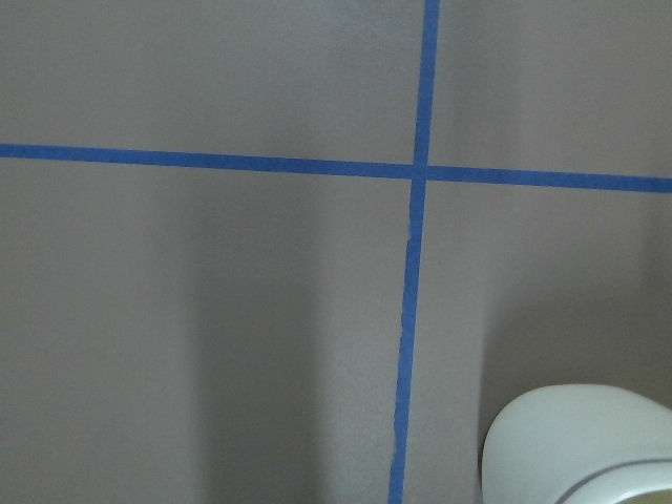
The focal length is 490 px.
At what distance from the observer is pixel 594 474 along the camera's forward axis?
8.25 inches

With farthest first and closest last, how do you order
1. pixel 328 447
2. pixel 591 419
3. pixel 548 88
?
pixel 328 447
pixel 548 88
pixel 591 419

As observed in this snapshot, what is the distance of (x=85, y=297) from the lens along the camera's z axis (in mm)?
351

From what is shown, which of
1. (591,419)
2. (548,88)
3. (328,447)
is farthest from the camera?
(328,447)

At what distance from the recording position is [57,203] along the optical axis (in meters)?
0.349

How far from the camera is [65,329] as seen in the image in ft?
1.159

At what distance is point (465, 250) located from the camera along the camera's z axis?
33.3cm

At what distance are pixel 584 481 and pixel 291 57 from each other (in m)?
0.299

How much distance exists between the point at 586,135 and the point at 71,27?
36.5cm

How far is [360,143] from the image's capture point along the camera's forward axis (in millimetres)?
334

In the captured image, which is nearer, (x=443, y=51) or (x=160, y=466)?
(x=443, y=51)

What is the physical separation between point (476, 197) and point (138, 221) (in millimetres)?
238

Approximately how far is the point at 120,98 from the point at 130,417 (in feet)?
0.753

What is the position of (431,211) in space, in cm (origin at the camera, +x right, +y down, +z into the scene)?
(6.4, -2.7, 33.4)

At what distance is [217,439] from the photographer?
0.350 m

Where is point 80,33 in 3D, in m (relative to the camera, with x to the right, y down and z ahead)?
(-0.182, -0.154, 0.343)

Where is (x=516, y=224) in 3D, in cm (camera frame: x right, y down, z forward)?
(12.2, -1.8, 33.1)

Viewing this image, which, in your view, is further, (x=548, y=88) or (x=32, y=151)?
(x=32, y=151)

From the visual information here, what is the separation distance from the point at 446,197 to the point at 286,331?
0.146 metres

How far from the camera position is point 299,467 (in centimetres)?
34.8

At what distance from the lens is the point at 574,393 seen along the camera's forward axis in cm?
30.5

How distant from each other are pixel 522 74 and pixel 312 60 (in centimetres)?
14.2
